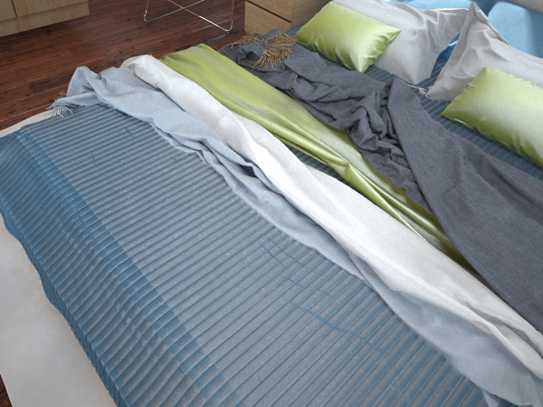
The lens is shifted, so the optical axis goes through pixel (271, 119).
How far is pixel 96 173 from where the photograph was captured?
1.61 metres

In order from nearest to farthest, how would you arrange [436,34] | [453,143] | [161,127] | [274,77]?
[453,143] < [161,127] < [274,77] < [436,34]

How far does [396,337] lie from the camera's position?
1191mm

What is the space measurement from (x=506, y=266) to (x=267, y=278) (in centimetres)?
65

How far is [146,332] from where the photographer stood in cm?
119

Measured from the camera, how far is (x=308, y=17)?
9.53ft

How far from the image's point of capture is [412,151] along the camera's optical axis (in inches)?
62.4

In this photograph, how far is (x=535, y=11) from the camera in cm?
223

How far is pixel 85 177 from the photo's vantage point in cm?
159

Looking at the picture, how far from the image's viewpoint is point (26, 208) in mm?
1551

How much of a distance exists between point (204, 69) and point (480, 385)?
149 centimetres

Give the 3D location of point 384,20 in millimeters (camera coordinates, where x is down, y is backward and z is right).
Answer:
(-502, -2338, 572)

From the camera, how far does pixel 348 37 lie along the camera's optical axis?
7.40ft

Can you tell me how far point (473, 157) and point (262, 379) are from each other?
1.00 meters

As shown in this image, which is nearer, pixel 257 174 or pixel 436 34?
pixel 257 174

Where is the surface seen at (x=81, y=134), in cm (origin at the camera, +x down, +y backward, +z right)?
(6, -177, -73)

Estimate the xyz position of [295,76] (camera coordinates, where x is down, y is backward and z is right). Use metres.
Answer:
(-0.19, -1.97, 0.10)

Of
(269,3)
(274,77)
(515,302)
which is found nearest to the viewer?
(515,302)

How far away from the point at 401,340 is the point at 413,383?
0.35 ft

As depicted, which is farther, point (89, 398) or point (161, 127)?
point (161, 127)

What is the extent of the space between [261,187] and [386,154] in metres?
0.45

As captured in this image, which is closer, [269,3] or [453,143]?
[453,143]

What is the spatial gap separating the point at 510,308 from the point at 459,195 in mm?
350
